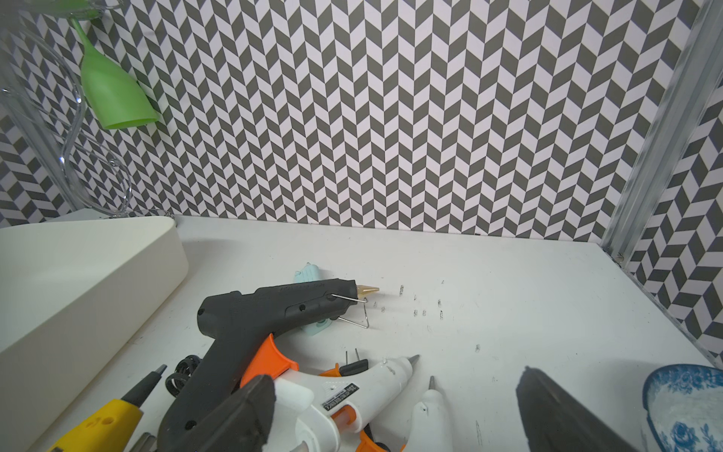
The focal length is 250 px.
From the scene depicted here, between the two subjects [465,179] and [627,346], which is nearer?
[627,346]

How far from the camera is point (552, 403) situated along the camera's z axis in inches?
2.83

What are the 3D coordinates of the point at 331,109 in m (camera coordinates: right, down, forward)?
(-0.064, -0.201, 0.450)

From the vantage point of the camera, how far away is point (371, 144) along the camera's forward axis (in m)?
0.461

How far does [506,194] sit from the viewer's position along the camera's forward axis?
45.3cm

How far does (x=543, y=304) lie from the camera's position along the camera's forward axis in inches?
12.24

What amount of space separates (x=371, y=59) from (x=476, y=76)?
6.45 inches

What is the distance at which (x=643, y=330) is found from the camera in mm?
275

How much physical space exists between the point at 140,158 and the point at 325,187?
0.436 meters

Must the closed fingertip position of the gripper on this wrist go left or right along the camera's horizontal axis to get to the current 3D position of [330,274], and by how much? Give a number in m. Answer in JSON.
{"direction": "left", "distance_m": 0.060}

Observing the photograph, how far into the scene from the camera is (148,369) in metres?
0.248

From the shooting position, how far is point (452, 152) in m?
0.442

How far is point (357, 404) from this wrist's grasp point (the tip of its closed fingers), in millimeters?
100

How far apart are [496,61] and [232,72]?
44.1 cm

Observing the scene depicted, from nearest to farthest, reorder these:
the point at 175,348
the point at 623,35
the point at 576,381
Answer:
the point at 576,381 < the point at 175,348 < the point at 623,35

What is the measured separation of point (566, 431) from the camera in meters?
0.066

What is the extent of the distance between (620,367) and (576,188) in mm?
291

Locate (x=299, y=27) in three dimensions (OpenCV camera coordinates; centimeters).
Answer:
(-10.7, -29.9, 39.8)

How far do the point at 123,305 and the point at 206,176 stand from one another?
0.350m

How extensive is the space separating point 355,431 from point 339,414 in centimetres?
1.8

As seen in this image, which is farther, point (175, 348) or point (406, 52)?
point (406, 52)

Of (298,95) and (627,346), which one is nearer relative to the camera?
(627,346)

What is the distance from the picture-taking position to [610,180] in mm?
415

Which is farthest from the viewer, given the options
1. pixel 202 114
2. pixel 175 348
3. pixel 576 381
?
pixel 202 114

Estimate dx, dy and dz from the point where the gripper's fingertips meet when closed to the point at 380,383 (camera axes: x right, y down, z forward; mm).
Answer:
(6, 61, 105)

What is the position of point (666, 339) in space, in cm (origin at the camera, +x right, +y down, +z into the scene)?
(31.4, 10.7, 26.5)

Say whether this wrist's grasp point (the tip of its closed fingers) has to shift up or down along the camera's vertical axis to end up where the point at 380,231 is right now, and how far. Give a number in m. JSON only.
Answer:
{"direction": "up", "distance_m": 0.050}
